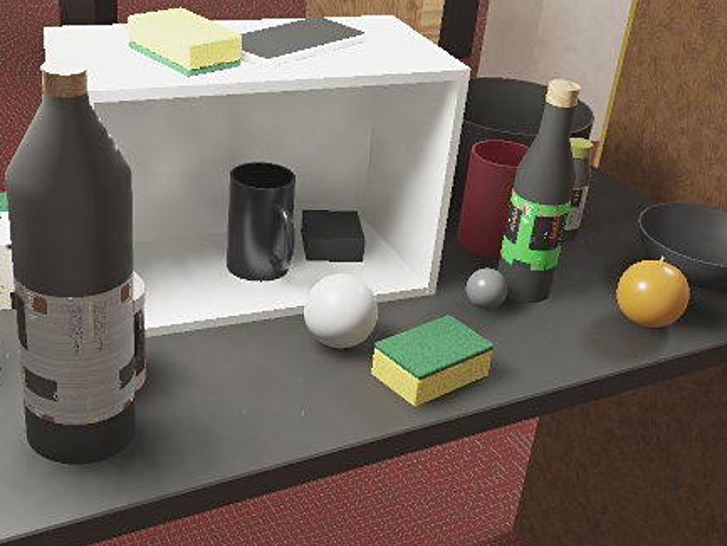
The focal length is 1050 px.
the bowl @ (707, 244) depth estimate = 126 cm
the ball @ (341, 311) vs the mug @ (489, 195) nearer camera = the ball
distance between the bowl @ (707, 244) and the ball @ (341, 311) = 52 cm
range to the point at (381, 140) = 116 cm
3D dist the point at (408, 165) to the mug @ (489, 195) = 11 cm
